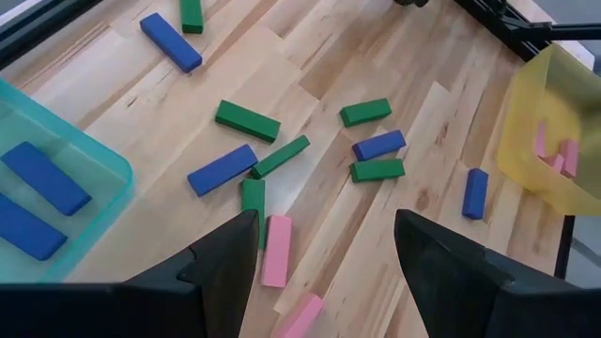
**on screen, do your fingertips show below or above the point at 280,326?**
above

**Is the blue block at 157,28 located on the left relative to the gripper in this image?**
yes

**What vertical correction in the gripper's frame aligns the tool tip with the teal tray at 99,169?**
0.05 meters down

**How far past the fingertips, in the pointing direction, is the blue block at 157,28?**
~0.29 meters

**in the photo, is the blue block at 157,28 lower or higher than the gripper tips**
higher

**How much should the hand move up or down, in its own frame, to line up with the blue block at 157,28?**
0.09 meters up

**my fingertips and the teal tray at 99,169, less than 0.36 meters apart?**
yes

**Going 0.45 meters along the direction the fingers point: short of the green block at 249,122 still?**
no

